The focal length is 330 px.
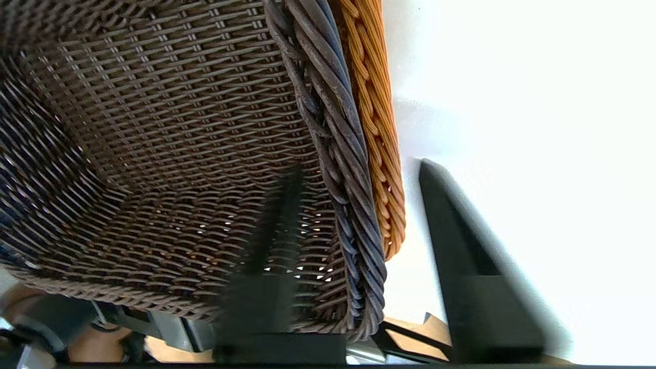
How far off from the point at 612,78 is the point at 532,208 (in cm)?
12.4

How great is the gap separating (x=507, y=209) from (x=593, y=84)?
0.415 ft

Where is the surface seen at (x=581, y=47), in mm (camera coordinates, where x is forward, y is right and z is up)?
(249, 192, 105)

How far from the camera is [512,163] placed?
302 mm

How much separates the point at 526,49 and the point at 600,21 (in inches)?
1.85

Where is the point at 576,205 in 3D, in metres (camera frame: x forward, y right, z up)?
(0.304, 0.230, -0.018)

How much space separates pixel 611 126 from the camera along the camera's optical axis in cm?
26.8

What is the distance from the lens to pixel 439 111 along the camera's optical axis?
29.7 centimetres

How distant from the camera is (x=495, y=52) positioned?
26.5 centimetres

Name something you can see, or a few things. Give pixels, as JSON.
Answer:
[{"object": "dark basket", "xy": [180, 127]}, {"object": "orange basket", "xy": [374, 102]}]

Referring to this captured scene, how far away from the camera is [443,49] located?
10.77 inches

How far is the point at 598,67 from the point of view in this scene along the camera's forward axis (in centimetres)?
25.2

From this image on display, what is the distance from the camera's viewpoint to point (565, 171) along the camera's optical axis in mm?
293

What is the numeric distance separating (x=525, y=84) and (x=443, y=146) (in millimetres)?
82

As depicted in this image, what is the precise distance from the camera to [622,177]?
0.930 ft

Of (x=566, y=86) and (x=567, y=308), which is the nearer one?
(x=566, y=86)

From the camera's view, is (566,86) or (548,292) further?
(548,292)
